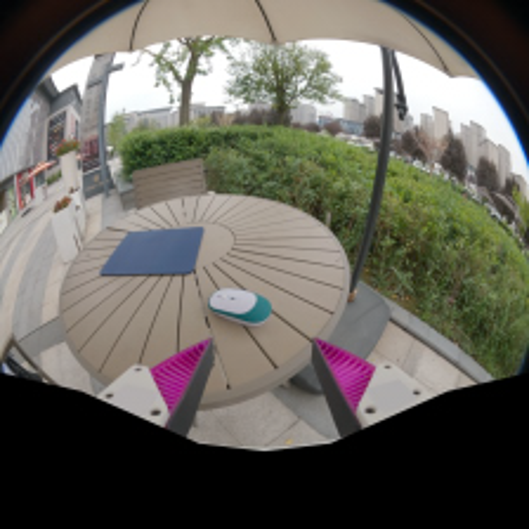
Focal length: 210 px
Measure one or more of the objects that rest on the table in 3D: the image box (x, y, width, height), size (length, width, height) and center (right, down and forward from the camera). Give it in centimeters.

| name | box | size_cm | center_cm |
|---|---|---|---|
| white and teal mouse | [208, 288, 64, 38] | [9.5, 4.9, 2.9] | [-4.1, 7.1, 32.4] |

